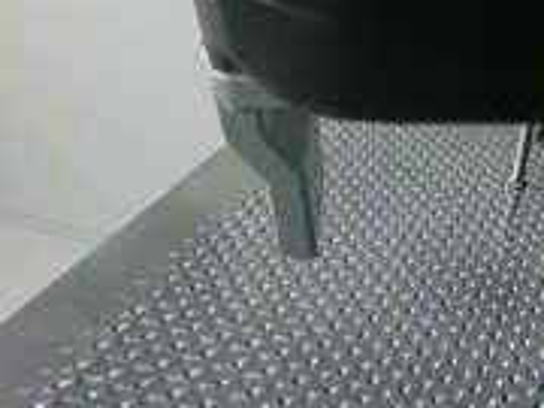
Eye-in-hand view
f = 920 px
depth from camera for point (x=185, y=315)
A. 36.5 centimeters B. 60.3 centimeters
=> B
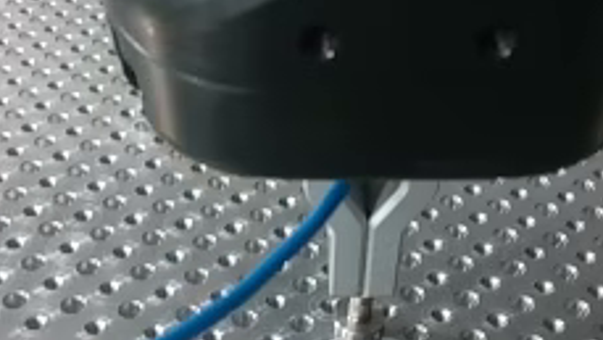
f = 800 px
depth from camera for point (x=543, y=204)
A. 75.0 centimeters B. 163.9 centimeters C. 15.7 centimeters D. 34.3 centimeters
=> D
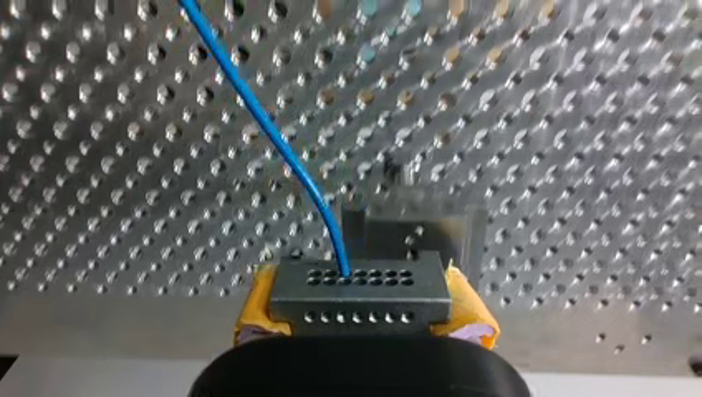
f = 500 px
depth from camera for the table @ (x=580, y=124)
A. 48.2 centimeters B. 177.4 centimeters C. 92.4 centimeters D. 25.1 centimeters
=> D
